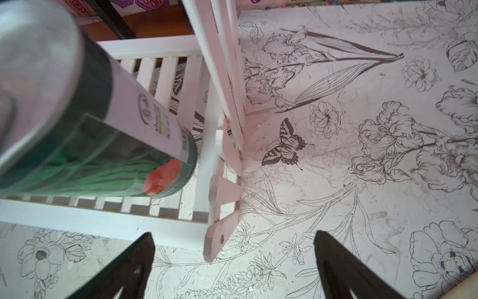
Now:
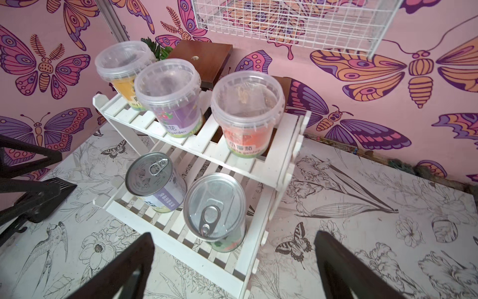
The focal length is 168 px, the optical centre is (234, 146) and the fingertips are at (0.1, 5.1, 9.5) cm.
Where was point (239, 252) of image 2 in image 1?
[195, 183]
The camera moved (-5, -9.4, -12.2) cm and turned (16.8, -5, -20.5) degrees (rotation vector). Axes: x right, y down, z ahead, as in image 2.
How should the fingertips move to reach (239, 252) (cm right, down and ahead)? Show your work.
Same point in image 1: (195, 183)
Lens distortion: small
Corrected for the turn = (195, 183) rotated by (-16.8, 5, 20.5) degrees = (186, 222)
Parallax in x = 186 − 239 = -53 px
Pixels from centre = 186 − 234 = -48 px
Depth = (focal length × move right − pixels from centre × move ahead) / parallax = (168 × (-5) − (-48) × (-12.2)) / (-53) = (-840 − 585.6) / (-53) = -1425.6 / (-53) = 26.9 cm
Right of the camera ≈ 0.8 cm
Down from the camera ≈ 15.7 cm
Offset = (right, down, depth) − fingertips = (0.8, 15.7, 26.9) − (0.1, 5.1, 9.5) = (0.7, 10.6, 17.4) cm
Would closing now pinch that exact spot? no
